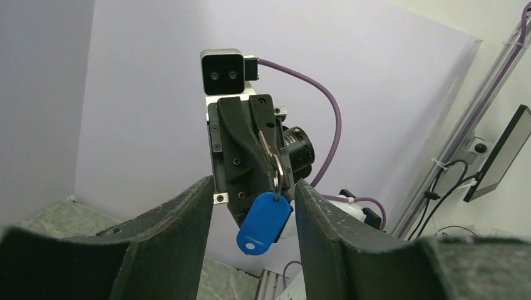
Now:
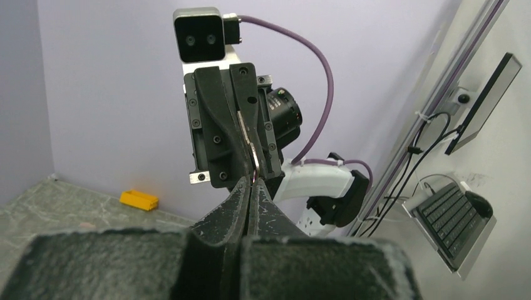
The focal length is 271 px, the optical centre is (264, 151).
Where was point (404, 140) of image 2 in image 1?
[420, 186]
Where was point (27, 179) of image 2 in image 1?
[48, 198]
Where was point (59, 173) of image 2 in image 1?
[77, 195]
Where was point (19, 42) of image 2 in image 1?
[68, 72]
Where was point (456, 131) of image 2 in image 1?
[474, 178]
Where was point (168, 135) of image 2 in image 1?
[187, 165]
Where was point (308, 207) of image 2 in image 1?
hidden
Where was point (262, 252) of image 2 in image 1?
on the gripper
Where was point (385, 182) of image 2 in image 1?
[400, 229]
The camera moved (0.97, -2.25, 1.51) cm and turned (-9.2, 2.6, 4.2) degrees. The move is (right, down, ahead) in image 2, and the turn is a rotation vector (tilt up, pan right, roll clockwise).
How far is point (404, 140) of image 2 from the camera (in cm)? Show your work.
Match in image 1: (420, 186)
Lens distortion: small
Without the rotation = (420, 186) rotated by (9.2, -2.6, -4.2) degrees = (404, 131)
Shift in y = 131 - 140 = -9 px, too small to triangulate
Estimated depth ≈ 72.5 cm
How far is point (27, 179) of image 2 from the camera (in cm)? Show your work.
Match in image 1: (48, 198)
Lens distortion: small
Without the rotation = (48, 198) rotated by (9.2, -2.6, -4.2) degrees = (34, 171)
Shift in y = 171 - 179 = -8 px, too small to triangulate
Estimated depth ≈ 80.4 cm
